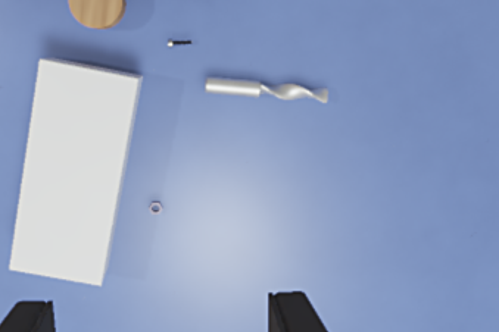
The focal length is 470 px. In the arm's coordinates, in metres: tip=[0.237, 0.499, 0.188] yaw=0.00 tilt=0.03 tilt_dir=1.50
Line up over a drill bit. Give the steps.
Drill bit: pixel (259, 88)
Spot straight below the gripper: (177, 150)
Error right in the image ≈ 0.064 m
Error up in the image ≈ 0.048 m
Image right, in the arm's axes = (cos(yaw), sin(yaw)) = (cos(0.00), sin(0.00)) = (1.000, 0.000)
Image up, in the arm's axes = (-sin(yaw), cos(yaw)) = (0.000, 1.000)
Move = error right * image right + error up * image up = 0.064 * (1.000, 0.000) + 0.048 * (0.000, 1.000) = (0.064, 0.048) m
Target = tip + move = (0.237, 0.499) + (0.064, 0.048) = (0.301, 0.547) m
Distance to move = sqrt(0.064^2 + 0.048^2) = 0.080 m
Lined up already (within 0.02 m)? 0.080 >= 0.02, so no
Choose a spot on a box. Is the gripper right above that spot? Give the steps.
Box: pixel (74, 169)
Spot straight below the gripper: (177, 150)
Error right in the image ≈ -0.075 m
Error up in the image ≈ -0.005 m
Image right, in the arm's axes = (cos(yaw), sin(yaw)) = (cos(0.00), sin(0.00)) = (1.000, 0.000)
Image up, in the arm's axes = (-sin(yaw), cos(yaw)) = (0.000, 1.000)
Move = error right * image right + error up * image up = -0.075 * (1.000, 0.000) + (-0.005) * (0.000, 1.000) = (-0.075, -0.005) m
Target = tip + move = (0.237, 0.499) + (-0.075, -0.005) = (0.162, 0.494) m
Distance to move = sqrt((-0.075)^2 + (-0.005)^2) = 0.075 m
Lined up (within 0.02 m)? 0.075 >= 0.02, so no
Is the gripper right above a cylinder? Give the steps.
Cylinder: pixel (97, 2)
Spot straight below the gripper: (177, 150)
Error right in the image ≈ -0.052 m
Error up in the image ≈ 0.114 m
Image right, in the arm's axes = (cos(yaw), sin(yaw)) = (cos(0.00), sin(0.00)) = (1.000, 0.000)
Image up, in the arm's axes = (-sin(yaw), cos(yaw)) = (0.000, 1.000)
Move = error right * image right + error up * image up = -0.052 * (1.000, 0.000) + 0.114 * (0.000, 1.000) = (-0.052, 0.114) m
Target = tip + move = (0.237, 0.499) + (-0.052, 0.114) = (0.185, 0.613) m
Distance to move = sqrt((-0.052)^2 + 0.114^2) = 0.125 m
Lined up (within 0.02 m)? 0.125 >= 0.02, so no
